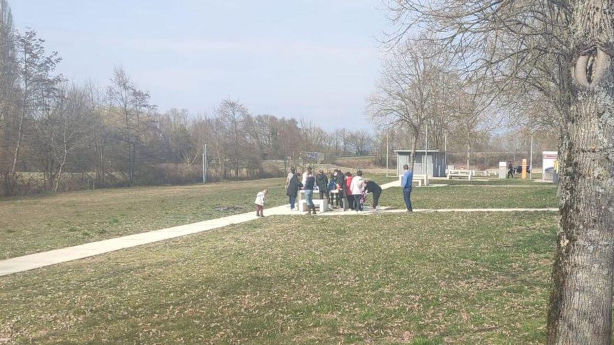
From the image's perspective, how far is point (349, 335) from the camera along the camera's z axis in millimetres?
4980

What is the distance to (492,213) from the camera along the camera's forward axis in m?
15.9

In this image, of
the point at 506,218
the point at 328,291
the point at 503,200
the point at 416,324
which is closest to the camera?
the point at 416,324

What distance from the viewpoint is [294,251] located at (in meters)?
10.1

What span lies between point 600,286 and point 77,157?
49.2 meters

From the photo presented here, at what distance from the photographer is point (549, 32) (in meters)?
9.26

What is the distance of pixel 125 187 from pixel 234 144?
23.3m

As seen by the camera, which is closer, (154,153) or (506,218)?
(506,218)

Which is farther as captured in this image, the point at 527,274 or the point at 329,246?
the point at 329,246

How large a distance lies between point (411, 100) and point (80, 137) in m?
29.5

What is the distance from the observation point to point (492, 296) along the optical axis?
20.2 feet

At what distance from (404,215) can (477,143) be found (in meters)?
32.7

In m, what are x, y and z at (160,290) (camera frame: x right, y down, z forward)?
(-2.06, 1.66, 7.16)

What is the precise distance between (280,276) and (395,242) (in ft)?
12.3

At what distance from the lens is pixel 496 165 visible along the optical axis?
79.9 metres

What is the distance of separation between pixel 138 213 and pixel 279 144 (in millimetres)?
57903

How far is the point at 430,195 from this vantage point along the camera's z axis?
2500 centimetres

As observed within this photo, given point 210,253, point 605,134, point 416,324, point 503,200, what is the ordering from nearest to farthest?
point 605,134 < point 416,324 < point 210,253 < point 503,200

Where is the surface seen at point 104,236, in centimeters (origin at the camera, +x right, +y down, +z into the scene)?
(-560, 178, 1403)

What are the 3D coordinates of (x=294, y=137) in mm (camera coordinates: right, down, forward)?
(-1645, -4829, 69312)

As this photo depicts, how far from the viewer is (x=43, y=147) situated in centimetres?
4372

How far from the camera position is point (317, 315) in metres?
5.64

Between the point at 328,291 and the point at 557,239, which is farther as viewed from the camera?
the point at 328,291
